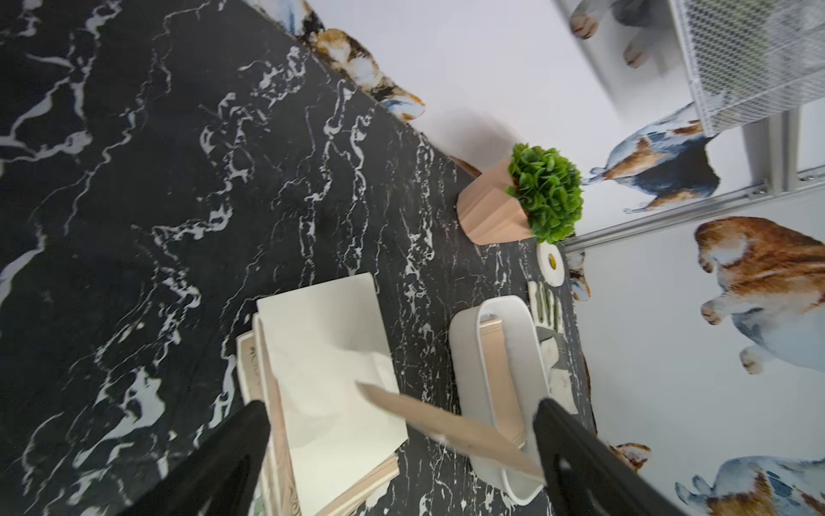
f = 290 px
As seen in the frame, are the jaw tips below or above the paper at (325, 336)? The jaw tips appear below the paper at (325, 336) in the frame.
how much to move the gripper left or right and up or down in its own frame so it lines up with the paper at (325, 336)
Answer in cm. Move the gripper 8.2 centimetres to the left and 12.0 centimetres down.
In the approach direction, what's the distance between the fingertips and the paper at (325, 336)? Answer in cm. About 16.9 centimetres, forward only.
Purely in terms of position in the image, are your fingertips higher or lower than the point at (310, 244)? In the image, the fingertips appear lower than the point at (310, 244).
